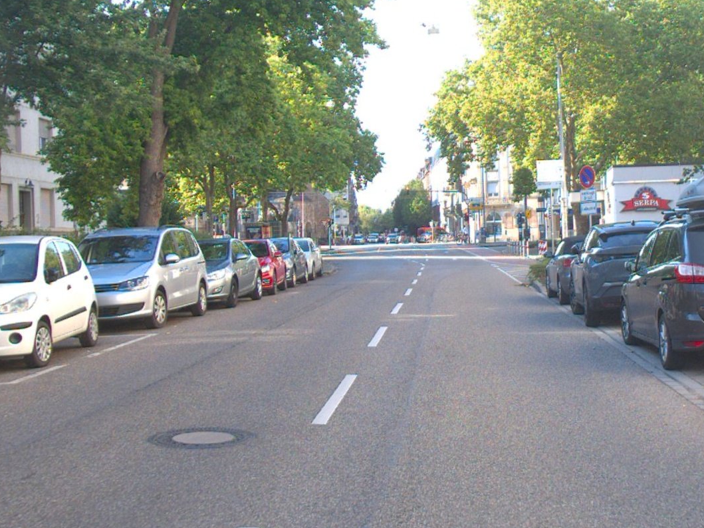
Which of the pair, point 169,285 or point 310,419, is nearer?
point 310,419

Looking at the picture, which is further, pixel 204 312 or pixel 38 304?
pixel 204 312

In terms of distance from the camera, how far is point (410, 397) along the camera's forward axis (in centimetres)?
1007

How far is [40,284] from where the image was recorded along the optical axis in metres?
13.6

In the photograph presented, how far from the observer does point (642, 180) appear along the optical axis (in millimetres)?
54374

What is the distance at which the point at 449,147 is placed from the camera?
7879 cm

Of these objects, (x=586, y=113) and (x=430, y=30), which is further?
(x=586, y=113)

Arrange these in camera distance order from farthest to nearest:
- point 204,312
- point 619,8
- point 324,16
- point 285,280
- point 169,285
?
point 619,8
point 324,16
point 285,280
point 204,312
point 169,285

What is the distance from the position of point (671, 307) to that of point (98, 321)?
27.7 feet

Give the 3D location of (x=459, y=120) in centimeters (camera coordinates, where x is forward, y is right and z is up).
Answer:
(7253, 729, 928)

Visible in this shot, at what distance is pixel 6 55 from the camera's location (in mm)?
23038

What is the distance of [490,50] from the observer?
6334 cm

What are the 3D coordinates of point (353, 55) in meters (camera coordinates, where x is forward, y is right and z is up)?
(33.92, 0.07, 6.27)

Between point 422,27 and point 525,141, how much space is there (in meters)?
23.6

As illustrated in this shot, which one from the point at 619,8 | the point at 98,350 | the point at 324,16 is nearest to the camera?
the point at 98,350

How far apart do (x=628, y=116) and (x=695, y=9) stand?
10798 mm

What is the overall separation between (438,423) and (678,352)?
4208 millimetres

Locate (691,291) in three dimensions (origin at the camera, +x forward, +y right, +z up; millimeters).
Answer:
(11259, 3652, -285)

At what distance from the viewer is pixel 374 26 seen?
34.3m

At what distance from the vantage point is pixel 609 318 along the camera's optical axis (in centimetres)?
1882

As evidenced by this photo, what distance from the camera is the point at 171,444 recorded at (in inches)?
313

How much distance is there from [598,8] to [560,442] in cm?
6260

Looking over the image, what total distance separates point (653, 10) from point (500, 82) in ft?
42.5
